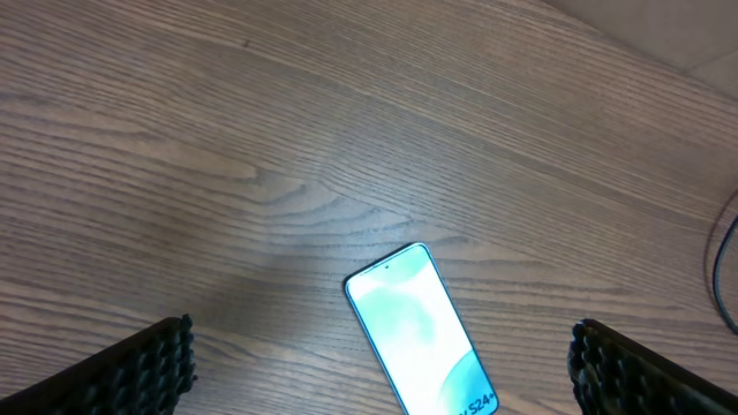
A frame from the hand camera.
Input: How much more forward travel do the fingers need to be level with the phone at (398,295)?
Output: 16.6 cm.
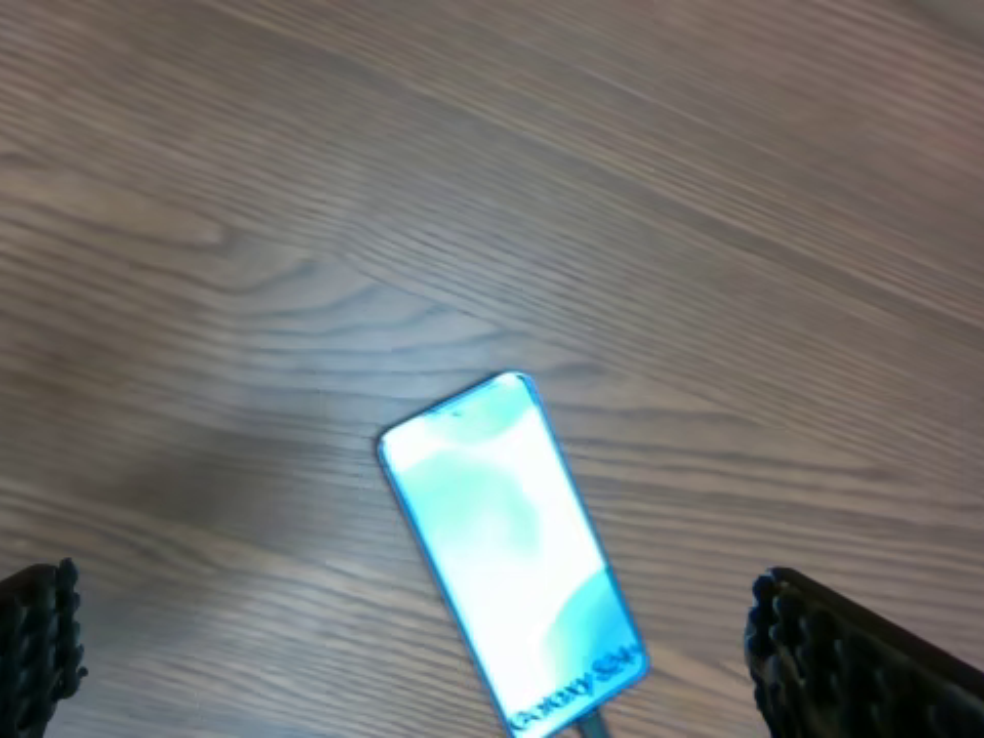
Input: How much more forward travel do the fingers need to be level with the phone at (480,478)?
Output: 17.1 cm.
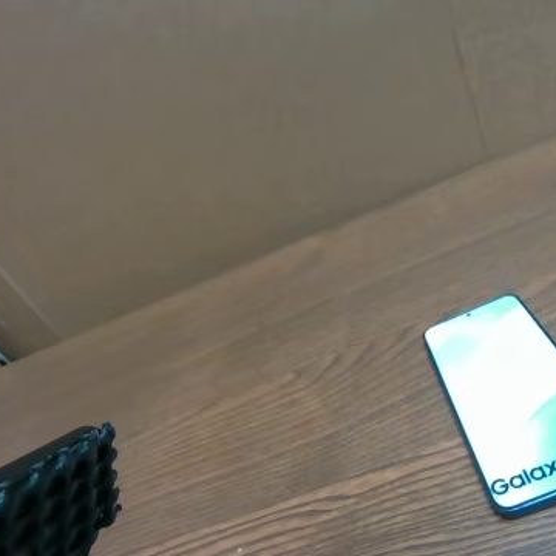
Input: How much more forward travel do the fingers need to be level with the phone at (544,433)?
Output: 13.1 cm.
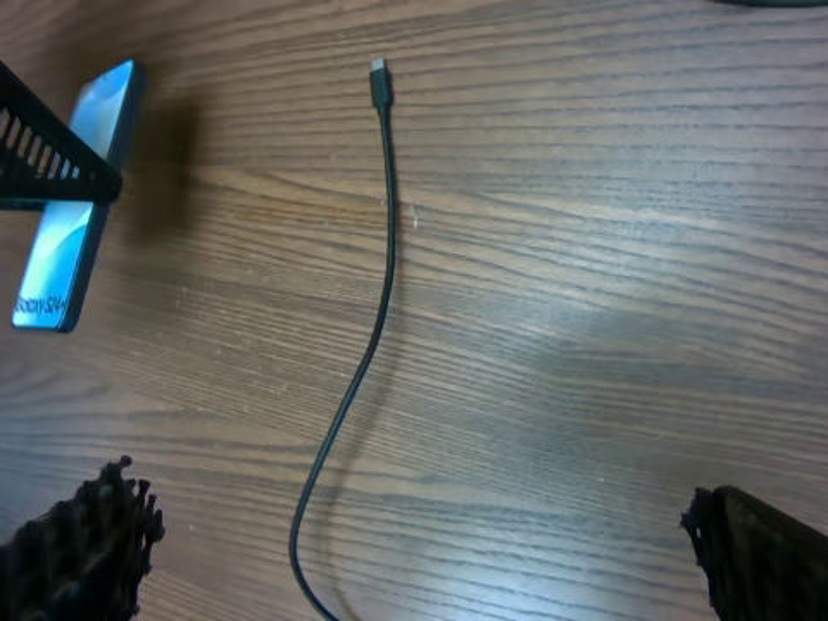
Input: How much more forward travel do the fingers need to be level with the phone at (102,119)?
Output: 25.0 cm.
